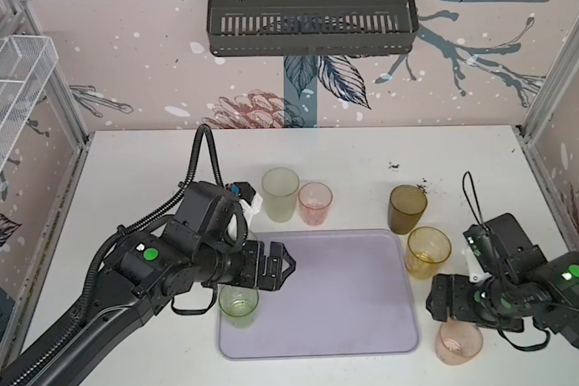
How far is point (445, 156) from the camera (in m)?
1.20
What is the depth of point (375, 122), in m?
1.25
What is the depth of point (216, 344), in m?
0.87
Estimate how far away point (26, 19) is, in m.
0.98
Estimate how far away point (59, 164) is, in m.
1.20
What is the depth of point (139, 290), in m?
0.48
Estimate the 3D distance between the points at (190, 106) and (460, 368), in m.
0.84
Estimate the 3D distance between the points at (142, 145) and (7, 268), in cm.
42.5
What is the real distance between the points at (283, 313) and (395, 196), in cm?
33.2
